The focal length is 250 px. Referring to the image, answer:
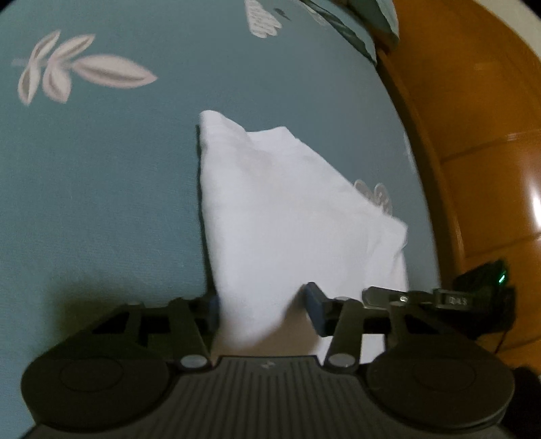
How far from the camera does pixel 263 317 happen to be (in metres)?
0.142

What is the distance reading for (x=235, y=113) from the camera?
17.8 cm

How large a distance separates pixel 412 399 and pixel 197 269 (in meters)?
0.118

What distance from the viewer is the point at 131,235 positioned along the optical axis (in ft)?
0.365

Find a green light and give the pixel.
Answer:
(502, 278)

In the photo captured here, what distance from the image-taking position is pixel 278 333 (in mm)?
146

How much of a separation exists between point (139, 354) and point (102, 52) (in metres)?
0.181

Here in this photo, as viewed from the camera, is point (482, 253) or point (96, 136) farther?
point (482, 253)

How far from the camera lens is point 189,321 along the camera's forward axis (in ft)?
0.283

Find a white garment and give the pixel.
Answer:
(277, 209)

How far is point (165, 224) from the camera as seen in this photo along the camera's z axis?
0.415 feet

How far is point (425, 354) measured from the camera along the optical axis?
0.186 ft

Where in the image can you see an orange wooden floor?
(490, 152)

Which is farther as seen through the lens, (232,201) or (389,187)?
(389,187)

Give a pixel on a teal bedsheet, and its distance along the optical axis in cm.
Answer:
(101, 203), 10.2 cm

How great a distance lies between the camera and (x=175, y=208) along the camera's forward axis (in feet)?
0.435

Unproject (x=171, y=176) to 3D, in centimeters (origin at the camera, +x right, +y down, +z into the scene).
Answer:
(-5.4, -2.9, 13.4)

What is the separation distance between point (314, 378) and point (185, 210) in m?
0.111

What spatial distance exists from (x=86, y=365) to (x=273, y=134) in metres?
0.191

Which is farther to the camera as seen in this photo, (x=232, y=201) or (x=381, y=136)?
(x=381, y=136)

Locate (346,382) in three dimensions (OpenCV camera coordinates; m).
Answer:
(0.020, 0.039, 0.053)
